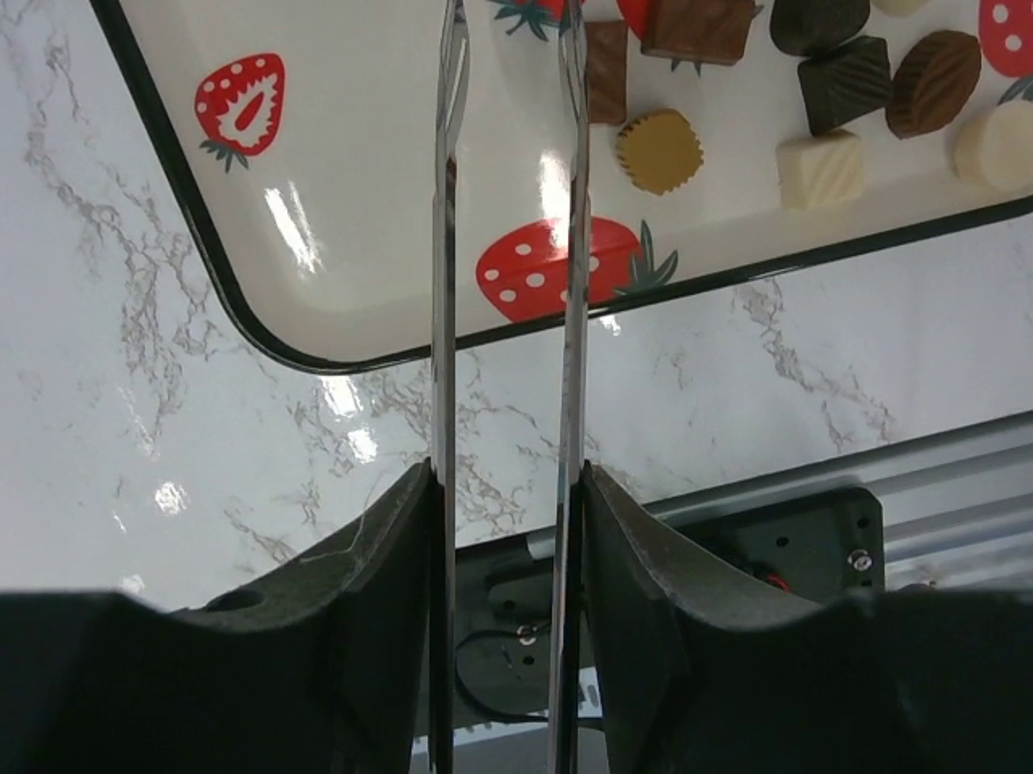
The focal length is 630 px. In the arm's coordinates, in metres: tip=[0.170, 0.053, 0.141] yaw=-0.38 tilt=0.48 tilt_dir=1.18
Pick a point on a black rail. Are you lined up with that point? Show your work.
Black rail: at (827, 529)
Spot straight below the gripper: (505, 329)
Offset right in the image ≈ 0.159 m
Offset up in the image ≈ -0.110 m
Image right, in the arm's axes = (cos(yaw), sin(yaw)) = (cos(-0.38), sin(-0.38)) = (0.929, -0.371)
Image up, in the arm's axes = (-sin(yaw), cos(yaw)) = (0.371, 0.929)
Move = offset right × image right + offset up × image up = 0.159 × (0.929, -0.371) + (-0.110) × (0.371, 0.929) = (0.107, -0.161) m
Goal = tip + move = (0.170, 0.053) + (0.107, -0.161) = (0.277, -0.108) m
Distance to move = √(0.107² + (-0.161)²) = 0.193 m
Lined up (within 0.02 m)? 0.193 ≥ 0.02, so no
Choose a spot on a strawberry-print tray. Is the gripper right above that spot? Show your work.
Strawberry-print tray: at (373, 194)
Spot straight below the gripper: (505, 329)
Offset right in the image ≈ -0.051 m
Offset up in the image ≈ 0.053 m
Image right, in the arm's axes = (cos(yaw), sin(yaw)) = (cos(-0.38), sin(-0.38)) = (0.929, -0.371)
Image up, in the arm's axes = (-sin(yaw), cos(yaw)) = (0.371, 0.929)
Move = offset right × image right + offset up × image up = -0.051 × (0.929, -0.371) + 0.053 × (0.371, 0.929) = (-0.028, 0.068) m
Goal = tip + move = (0.170, 0.053) + (-0.028, 0.068) = (0.142, 0.121) m
Distance to move = √((-0.028)² + 0.068²) = 0.074 m
Lined up (within 0.02 m)? 0.074 ≥ 0.02, so no
